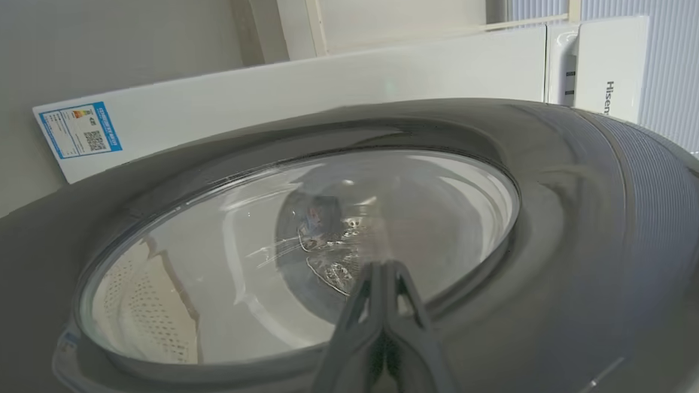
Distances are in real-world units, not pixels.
est. distance the point at (x=12, y=23) to the point at (x=62, y=132):
15 cm
range to the point at (x=4, y=158):
51 cm
the point at (x=207, y=101) distance from viewpoint:
48 cm
range to the point at (x=138, y=111):
51 cm
camera range to the point at (x=62, y=132):
55 cm
distance from camera to the point at (x=12, y=23):
52 cm
larger camera distance the point at (x=317, y=78) or the point at (x=10, y=51):
the point at (x=10, y=51)
